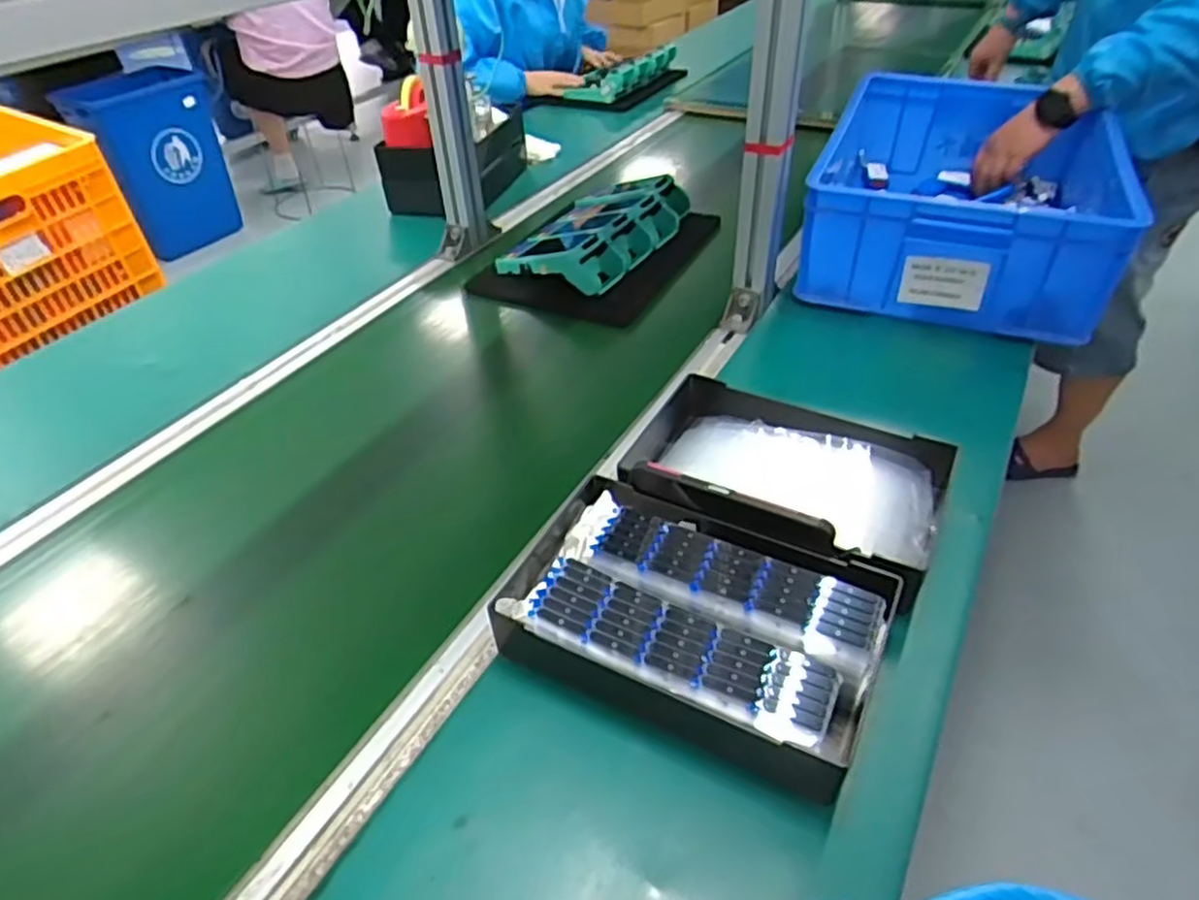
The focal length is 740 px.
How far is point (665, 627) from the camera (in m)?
0.510
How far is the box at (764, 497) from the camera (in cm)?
64.7
